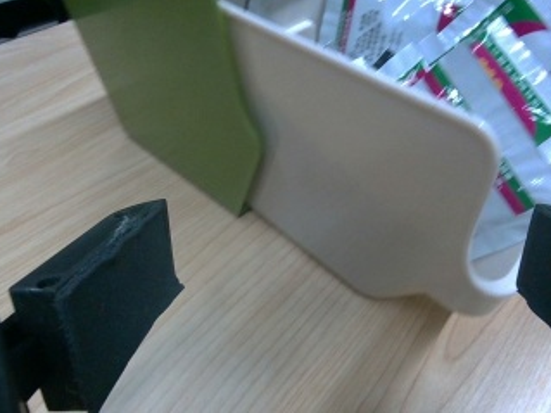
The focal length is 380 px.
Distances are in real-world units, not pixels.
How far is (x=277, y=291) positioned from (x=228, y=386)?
4.7 cm

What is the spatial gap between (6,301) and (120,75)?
12.9 cm

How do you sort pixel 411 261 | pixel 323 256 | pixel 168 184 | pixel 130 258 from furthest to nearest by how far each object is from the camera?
1. pixel 168 184
2. pixel 323 256
3. pixel 411 261
4. pixel 130 258

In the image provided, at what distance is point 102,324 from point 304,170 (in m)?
0.10

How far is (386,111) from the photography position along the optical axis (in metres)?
0.10

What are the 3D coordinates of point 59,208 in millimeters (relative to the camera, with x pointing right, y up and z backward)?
(-127, -1, -234)

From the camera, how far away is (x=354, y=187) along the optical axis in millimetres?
132

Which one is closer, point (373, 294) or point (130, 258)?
point (130, 258)

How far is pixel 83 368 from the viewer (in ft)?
0.22

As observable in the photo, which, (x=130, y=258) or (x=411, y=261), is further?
(x=411, y=261)

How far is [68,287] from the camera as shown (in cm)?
6.3

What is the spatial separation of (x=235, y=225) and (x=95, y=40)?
12.6 cm

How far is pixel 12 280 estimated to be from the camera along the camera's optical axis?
7.97 inches

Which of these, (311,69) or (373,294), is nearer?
(311,69)

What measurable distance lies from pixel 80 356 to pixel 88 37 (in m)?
0.20

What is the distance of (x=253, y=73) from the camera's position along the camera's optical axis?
0.13 metres

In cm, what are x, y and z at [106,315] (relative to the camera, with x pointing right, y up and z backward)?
(-3.1, -2.0, -7.2)

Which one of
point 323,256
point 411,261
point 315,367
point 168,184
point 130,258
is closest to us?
point 130,258

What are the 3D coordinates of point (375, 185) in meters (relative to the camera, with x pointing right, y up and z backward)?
(0.034, 0.007, -0.123)

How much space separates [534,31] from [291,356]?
18.4cm

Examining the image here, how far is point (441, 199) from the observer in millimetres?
104

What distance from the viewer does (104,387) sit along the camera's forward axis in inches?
2.86

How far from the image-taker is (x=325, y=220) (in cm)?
16.1
